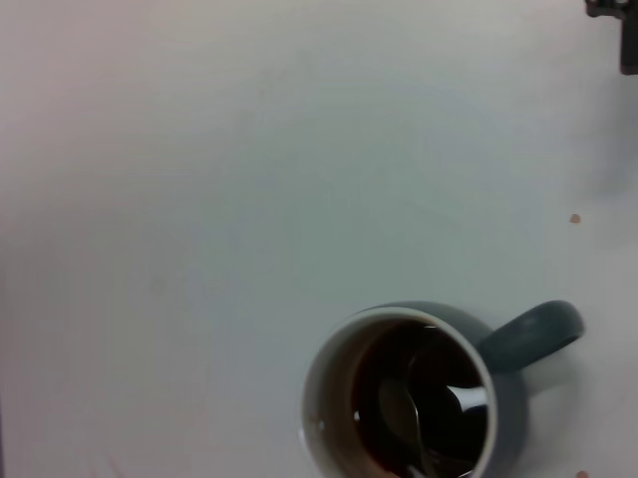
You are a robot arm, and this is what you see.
the point at (191,373) camera distance = 37.0 cm
range to the point at (377,380) = 30.2 cm
distant one of the point at (576,241), the point at (184,355) = The point at (184,355)
the point at (533,130) distance from lens = 31.9 cm
the point at (456,386) depth from viewpoint = 29.7 cm
the point at (283,287) camera depth = 35.8 cm
distance between the point at (533,130) and the point at (377,380) = 15.3 cm
